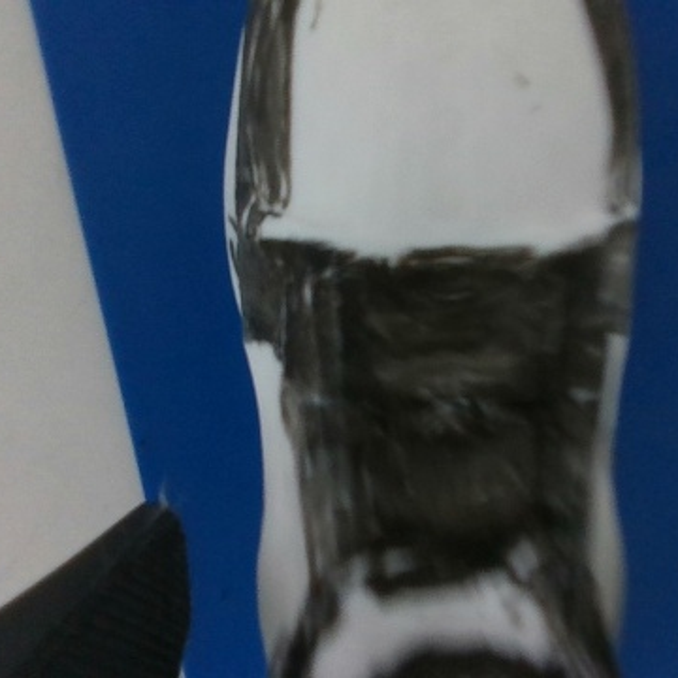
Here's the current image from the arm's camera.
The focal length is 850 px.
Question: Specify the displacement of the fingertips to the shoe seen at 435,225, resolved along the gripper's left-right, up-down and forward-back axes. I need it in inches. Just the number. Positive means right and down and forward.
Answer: (-0.1, -1.9, -0.2)

